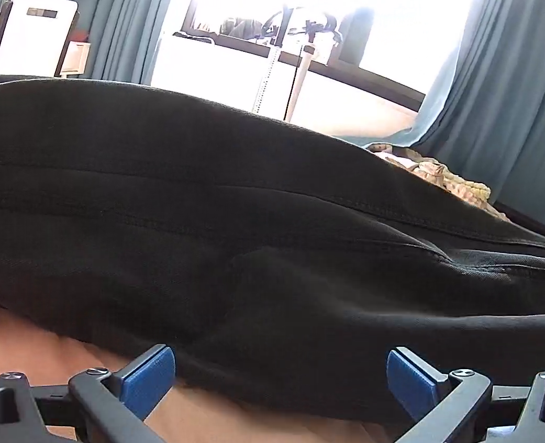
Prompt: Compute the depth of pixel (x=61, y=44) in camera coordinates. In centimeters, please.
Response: 118.7 centimeters

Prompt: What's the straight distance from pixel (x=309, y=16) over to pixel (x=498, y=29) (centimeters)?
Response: 88.5 centimeters

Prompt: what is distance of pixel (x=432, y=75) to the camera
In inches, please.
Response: 67.0 inches

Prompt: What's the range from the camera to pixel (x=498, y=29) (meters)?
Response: 1.386 meters

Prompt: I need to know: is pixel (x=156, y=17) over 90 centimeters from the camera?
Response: yes

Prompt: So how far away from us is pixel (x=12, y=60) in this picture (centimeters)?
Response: 102.0 centimeters

